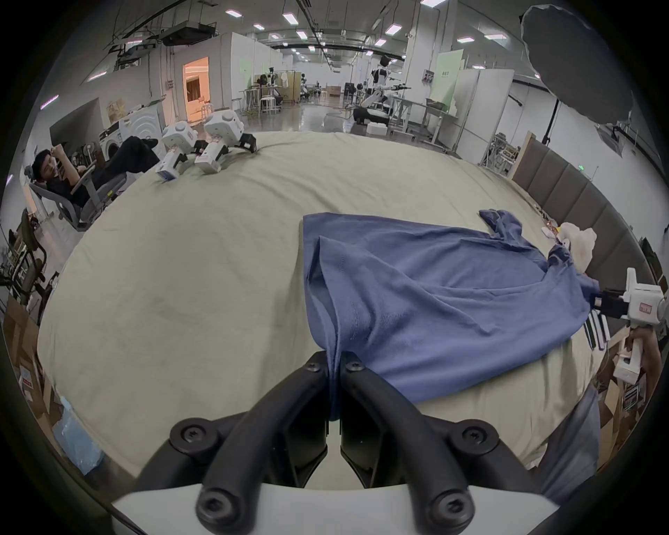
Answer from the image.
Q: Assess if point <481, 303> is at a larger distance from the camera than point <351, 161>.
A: No
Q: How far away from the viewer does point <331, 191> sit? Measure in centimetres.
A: Close to 42.5 cm.
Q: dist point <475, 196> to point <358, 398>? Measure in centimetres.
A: Around 73.5 cm, point to point.
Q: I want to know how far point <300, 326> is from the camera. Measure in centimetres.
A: Roughly 21.7 cm.
